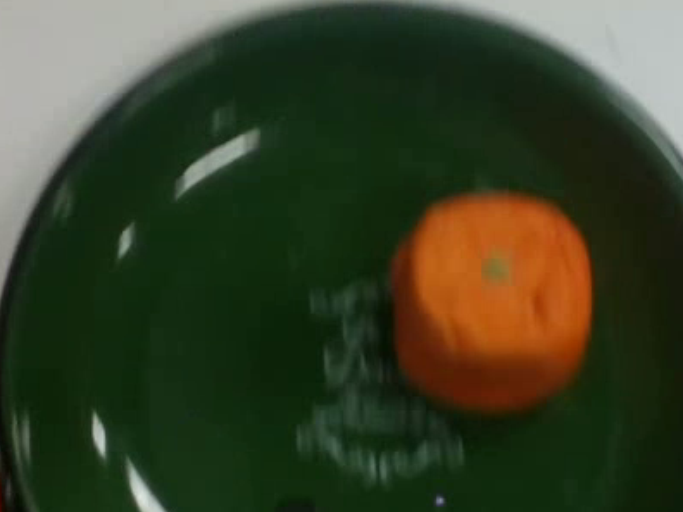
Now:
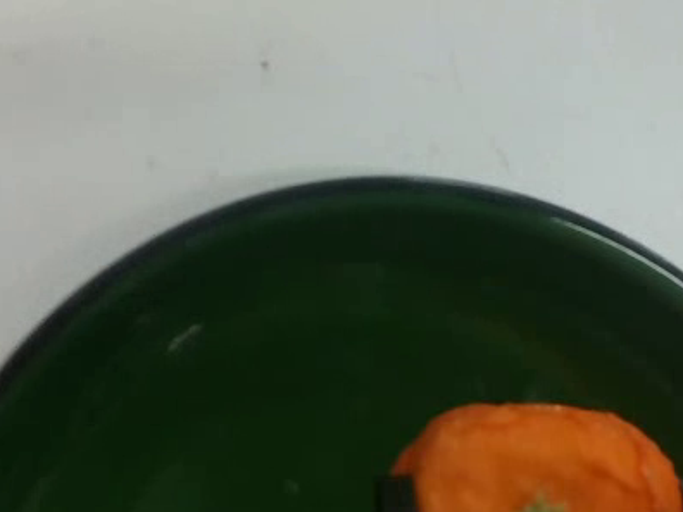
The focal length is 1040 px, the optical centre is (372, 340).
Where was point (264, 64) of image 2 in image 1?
out of view
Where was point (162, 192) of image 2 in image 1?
[177, 23]
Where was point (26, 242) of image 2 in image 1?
[68, 66]
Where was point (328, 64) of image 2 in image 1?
out of view
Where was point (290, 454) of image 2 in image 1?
[285, 230]
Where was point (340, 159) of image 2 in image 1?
out of view
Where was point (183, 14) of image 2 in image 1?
out of view
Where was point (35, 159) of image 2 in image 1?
out of view
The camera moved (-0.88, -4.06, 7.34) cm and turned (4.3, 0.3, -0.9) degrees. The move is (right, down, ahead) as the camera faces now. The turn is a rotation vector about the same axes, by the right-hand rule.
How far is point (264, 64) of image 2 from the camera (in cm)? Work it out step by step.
In image 1: out of view, so can't triangulate
Estimated depth ≈ 29.7 cm
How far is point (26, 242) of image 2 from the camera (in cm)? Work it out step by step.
In image 1: (68, 66)
Lens distortion: small
Without the rotation = (68, 66) rotated by (-4.3, -0.3, 0.9) degrees = (71, 143)
Parallax in y = 143 - 242 = -99 px
Pixels from centre = 143 - 340 = -197 px
Depth = (focal length · move down - pixels from centre · move ahead) / parallax = (1040 · (-4.06) - (-197) · 7.34) / (-99) = (-4222.4 - (-1445.98)) / (-99) = -2776.42 / (-99) = 28.0 cm
